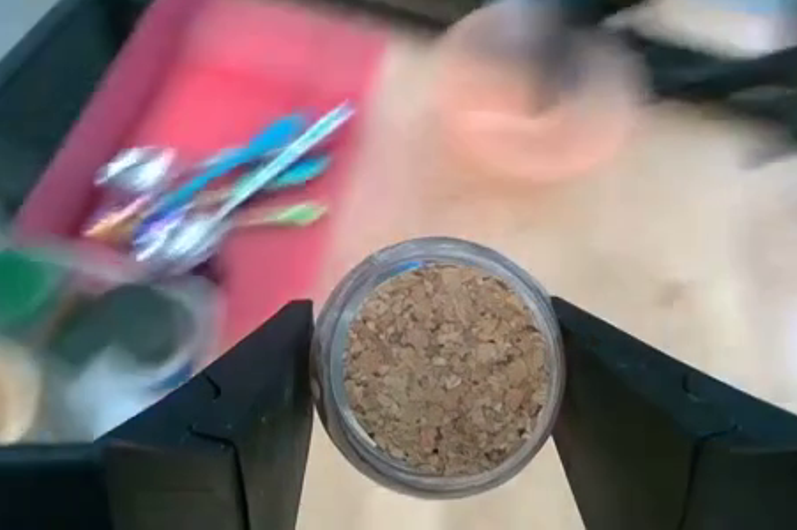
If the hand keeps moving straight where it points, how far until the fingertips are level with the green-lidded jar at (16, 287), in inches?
Around 6.4 in to go.
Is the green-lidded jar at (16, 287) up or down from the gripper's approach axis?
Move down.
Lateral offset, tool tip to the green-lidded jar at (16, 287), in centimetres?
18.8 cm to the left.
